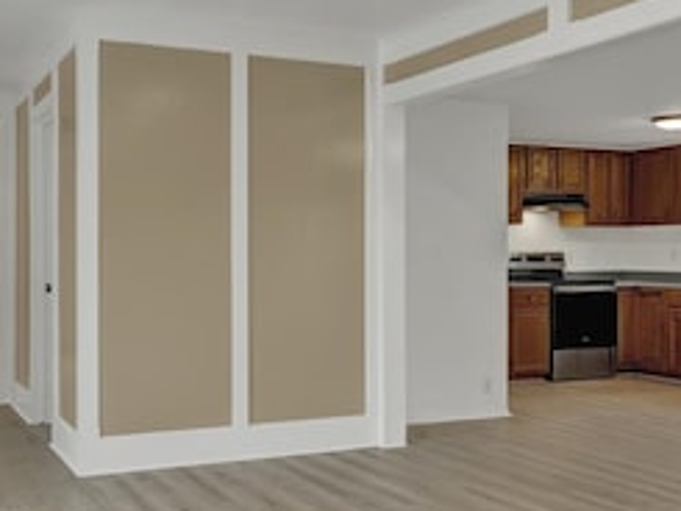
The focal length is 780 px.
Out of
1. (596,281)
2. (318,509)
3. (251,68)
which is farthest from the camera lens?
(596,281)

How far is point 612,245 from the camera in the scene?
9.59 m

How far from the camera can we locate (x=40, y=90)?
16.1 feet

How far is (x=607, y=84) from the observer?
5.85m

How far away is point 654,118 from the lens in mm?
7302

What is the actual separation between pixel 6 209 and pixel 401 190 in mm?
2959

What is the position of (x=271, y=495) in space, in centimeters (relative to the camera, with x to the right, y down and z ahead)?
(-36, 117, 384)

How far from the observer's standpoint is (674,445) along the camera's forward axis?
18.1 ft

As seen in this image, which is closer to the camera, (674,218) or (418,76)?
(418,76)

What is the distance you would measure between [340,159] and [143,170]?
4.21ft

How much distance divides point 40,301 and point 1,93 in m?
1.79

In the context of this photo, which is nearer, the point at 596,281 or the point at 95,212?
the point at 95,212

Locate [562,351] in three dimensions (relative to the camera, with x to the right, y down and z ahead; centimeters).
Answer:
(198, 91, 818)

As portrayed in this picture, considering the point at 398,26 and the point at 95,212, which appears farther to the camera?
the point at 398,26

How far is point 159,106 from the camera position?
13.7 feet

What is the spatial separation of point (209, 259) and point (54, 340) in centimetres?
116

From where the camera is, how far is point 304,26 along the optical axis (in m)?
4.62

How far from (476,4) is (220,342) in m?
2.22

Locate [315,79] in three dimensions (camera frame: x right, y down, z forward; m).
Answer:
(-0.19, -1.05, 4.76)

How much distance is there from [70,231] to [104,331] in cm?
58

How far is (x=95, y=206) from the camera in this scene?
3.96m

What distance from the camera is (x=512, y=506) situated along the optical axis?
3952mm

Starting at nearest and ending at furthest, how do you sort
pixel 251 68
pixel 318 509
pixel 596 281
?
pixel 318 509 < pixel 251 68 < pixel 596 281
